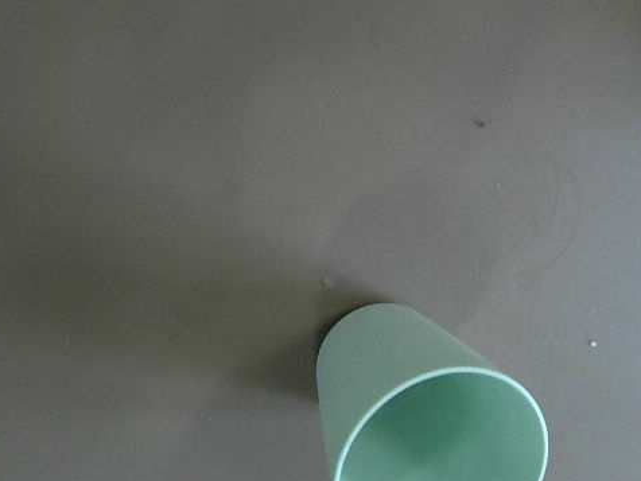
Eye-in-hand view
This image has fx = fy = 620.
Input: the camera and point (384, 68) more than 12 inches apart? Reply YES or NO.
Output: NO.
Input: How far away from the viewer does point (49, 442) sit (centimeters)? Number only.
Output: 26.6
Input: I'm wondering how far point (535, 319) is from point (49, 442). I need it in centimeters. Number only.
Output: 22.2
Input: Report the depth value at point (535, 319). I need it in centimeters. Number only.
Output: 29.3
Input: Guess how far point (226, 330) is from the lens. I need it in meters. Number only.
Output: 0.266
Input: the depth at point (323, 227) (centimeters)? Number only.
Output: 26.0
